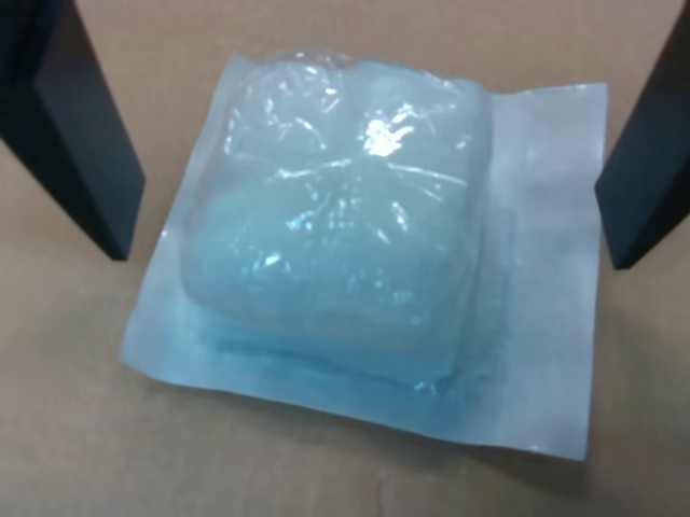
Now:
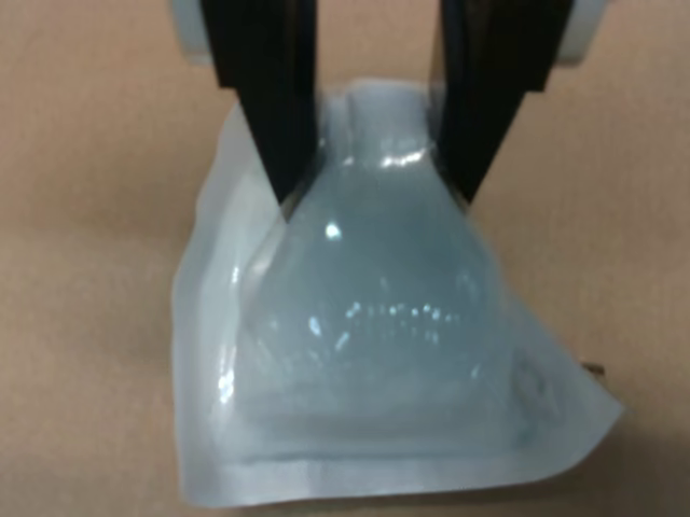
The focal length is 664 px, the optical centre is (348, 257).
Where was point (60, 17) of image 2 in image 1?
out of view
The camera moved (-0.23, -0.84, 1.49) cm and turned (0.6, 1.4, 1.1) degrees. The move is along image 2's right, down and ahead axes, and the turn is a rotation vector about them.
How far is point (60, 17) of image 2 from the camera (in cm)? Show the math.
In image 1: out of view, so can't triangulate
Estimated depth ~ 17.0 cm
